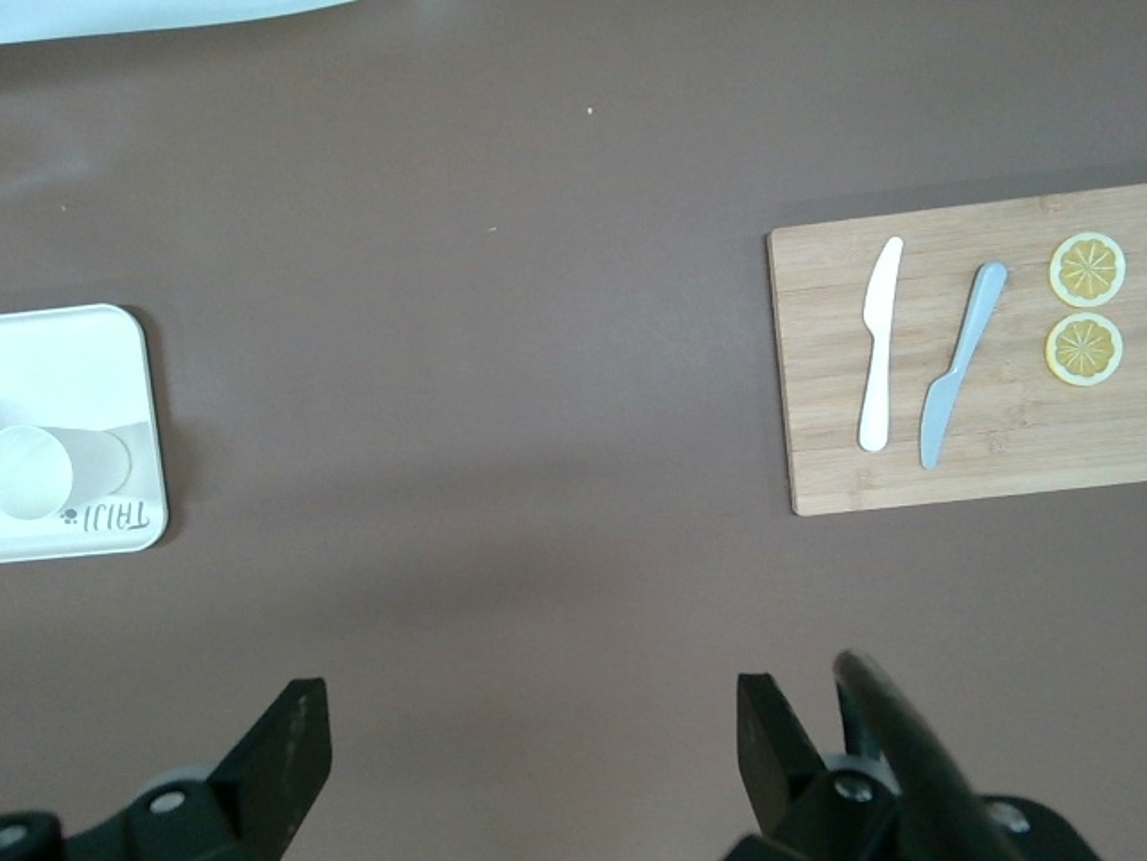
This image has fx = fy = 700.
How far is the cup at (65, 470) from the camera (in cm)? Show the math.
Physical size ≈ 6.3 cm
Endpoints: (65, 429), (65, 508)
Size in the image = 508 − 429 = 79 px
Depth = focal length × physical size ÷ size in the image = 700 × 6.3 ÷ 79 = 55.8 cm
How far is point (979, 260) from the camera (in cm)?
55.8
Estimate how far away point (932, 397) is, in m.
0.566
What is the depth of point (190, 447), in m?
0.618
